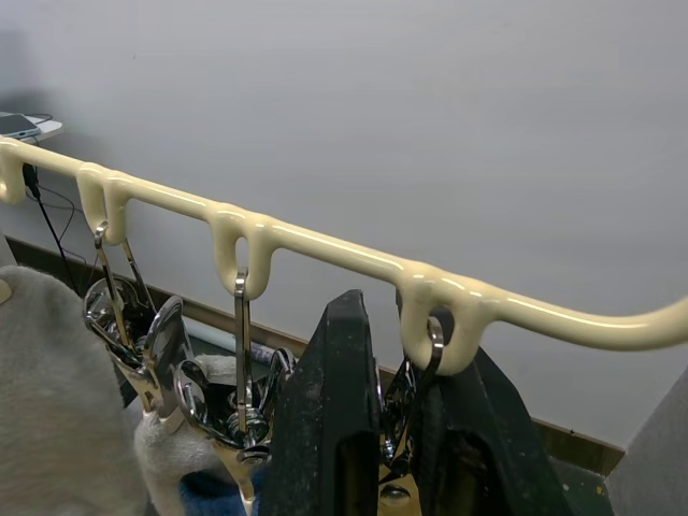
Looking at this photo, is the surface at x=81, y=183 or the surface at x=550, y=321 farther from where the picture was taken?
surface at x=81, y=183
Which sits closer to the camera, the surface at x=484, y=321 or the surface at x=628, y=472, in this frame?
surface at x=484, y=321
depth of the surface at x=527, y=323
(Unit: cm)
6.5
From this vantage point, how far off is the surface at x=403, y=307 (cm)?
7.3
